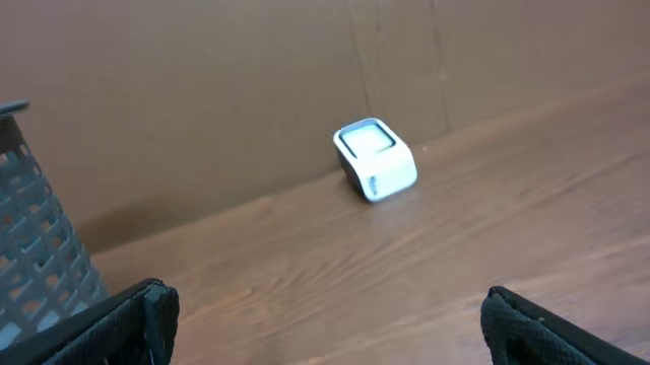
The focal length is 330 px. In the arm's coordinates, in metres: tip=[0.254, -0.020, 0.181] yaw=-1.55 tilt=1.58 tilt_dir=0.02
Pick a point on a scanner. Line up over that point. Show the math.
Scanner: pixel (376, 160)
Going straight down, the gripper lands: below the picture
Error right in the picture ~ 0.041 m
Error up in the picture ~ 0.381 m
Picture right, in the arm's axes = (cos(yaw), sin(yaw)) = (cos(-1.55), sin(-1.55)) = (0.021, -1.000)
Picture up, in the arm's axes = (-sin(yaw), cos(yaw)) = (1.000, 0.021)
Move = error right * picture right + error up * picture up = 0.041 * (0.021, -1.000) + 0.381 * (1.000, 0.021) = (0.382, -0.033) m
New position = tip + move = (0.254, -0.020) + (0.382, -0.033) = (0.636, -0.053) m
Distance to move = sqrt(0.382**2 + (-0.033)**2) = 0.383 m
Lined up before moving (within 0.02 m)? 0.383 >= 0.02, so no
